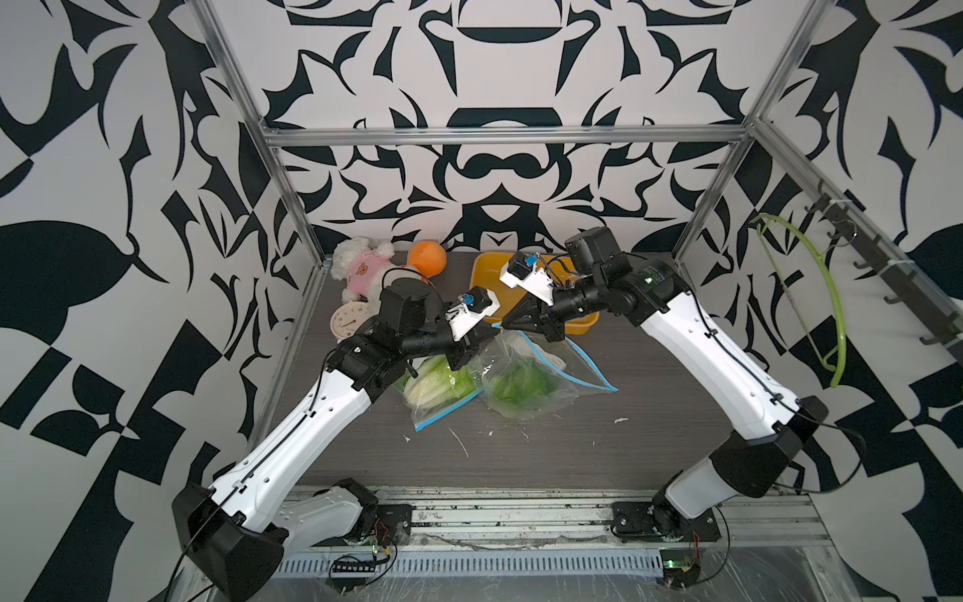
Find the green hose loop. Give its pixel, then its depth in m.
(840, 352), 0.675 m
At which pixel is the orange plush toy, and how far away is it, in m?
(428, 257), 1.122 m
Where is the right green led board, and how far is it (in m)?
(678, 565), 0.712 m
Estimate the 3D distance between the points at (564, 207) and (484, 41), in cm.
50.0
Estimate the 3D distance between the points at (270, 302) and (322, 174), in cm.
37.2
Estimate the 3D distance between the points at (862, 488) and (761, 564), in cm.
22.7
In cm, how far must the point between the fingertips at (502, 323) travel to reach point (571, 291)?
14.1
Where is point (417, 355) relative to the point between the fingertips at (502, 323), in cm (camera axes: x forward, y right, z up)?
-8.2, -13.4, -4.2
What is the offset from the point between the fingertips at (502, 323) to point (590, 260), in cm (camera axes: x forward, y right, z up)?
-11.1, 12.2, 10.1
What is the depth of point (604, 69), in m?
0.854
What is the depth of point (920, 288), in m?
0.567
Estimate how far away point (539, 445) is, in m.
0.860
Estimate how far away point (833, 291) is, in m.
0.697
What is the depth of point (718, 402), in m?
0.466
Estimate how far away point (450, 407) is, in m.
0.834
